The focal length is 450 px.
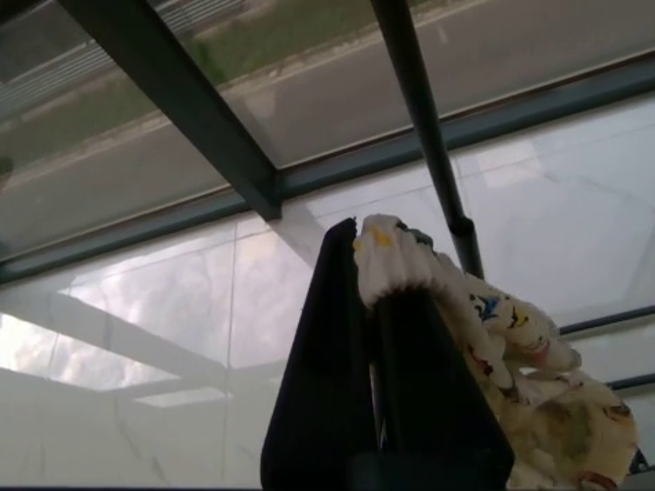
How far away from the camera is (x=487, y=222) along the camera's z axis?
1.192 m

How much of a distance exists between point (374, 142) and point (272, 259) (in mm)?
461

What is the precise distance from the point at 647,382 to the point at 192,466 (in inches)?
42.39

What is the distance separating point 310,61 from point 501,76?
514 millimetres

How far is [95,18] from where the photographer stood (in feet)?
2.622

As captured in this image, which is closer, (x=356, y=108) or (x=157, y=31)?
(x=157, y=31)

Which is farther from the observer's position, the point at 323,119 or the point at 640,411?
the point at 323,119

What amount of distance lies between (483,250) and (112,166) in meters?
1.085

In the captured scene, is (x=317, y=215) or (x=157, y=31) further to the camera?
(x=317, y=215)

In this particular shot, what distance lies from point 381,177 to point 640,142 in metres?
0.668

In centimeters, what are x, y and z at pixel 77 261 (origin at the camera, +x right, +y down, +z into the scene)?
(-88.6, 5.7, 156.2)

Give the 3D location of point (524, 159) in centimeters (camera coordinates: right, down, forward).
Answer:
(53.2, -23.4, 122.7)

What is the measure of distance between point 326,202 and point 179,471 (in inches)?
33.00

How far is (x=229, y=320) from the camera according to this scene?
4.247 feet

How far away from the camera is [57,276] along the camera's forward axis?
1.562 meters

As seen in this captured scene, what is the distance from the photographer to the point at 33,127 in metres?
1.160

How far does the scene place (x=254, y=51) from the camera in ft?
3.471

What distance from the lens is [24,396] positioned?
1.388 meters

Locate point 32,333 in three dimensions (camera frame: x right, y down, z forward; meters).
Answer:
(-1.003, 0.298, 1.489)

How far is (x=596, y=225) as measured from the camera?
1.107m

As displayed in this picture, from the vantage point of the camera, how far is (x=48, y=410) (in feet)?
4.391
